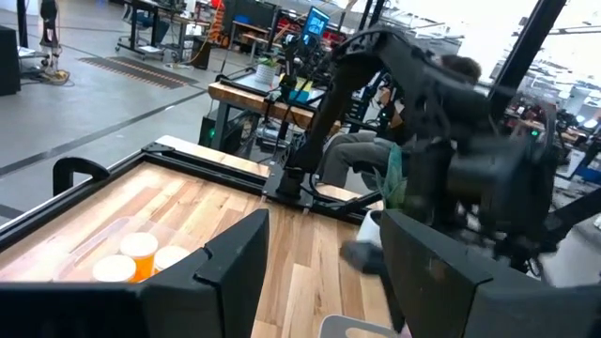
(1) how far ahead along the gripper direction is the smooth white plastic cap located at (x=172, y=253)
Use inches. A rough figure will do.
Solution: 10 in
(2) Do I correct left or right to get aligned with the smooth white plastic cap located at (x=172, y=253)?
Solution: left
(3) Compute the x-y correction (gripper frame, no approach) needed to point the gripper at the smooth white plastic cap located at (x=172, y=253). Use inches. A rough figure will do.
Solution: left 7 in and down 7 in
